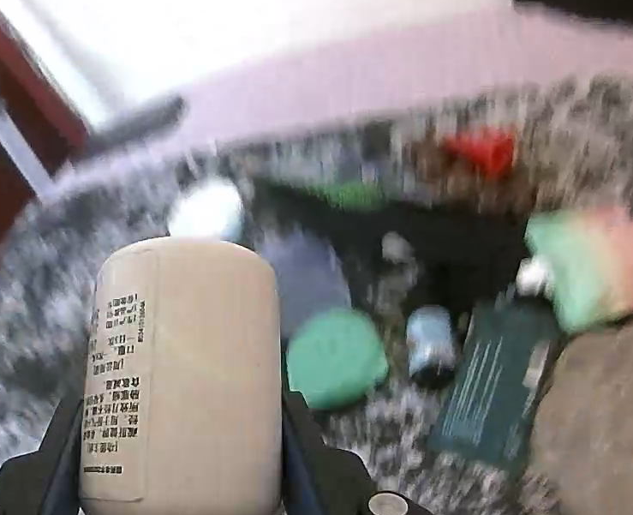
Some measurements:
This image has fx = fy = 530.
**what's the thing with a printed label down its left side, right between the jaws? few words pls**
a plastic bottle

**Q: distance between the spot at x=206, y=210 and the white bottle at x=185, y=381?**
13.7 in

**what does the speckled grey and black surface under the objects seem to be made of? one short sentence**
It looks like granite or a similar speckled stone.

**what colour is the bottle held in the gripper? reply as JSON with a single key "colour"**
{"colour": "beige"}

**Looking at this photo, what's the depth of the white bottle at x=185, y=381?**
3.6 in

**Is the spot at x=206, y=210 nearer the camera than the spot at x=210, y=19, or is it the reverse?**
The spot at x=206, y=210

